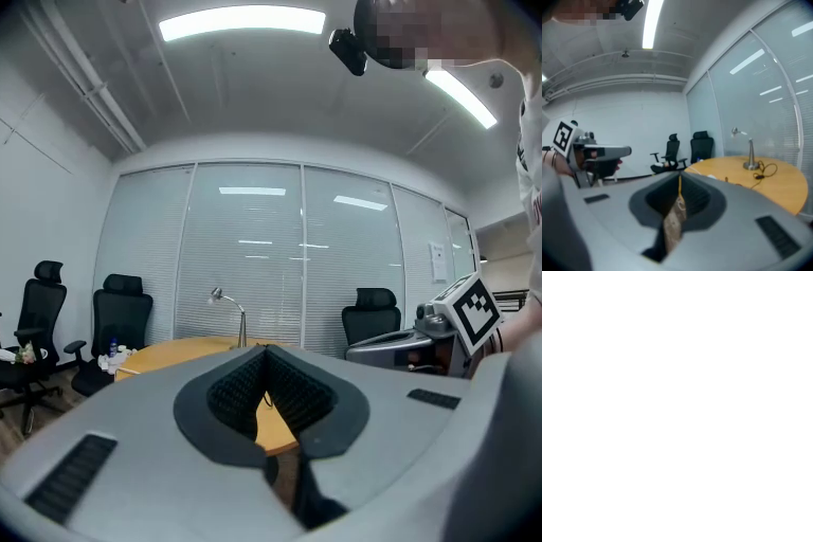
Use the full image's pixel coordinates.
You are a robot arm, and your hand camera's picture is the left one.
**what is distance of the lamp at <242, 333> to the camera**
It's about 86 cm away.

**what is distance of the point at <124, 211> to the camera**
It's about 129 cm away.

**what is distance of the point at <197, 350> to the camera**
It's about 82 cm away.

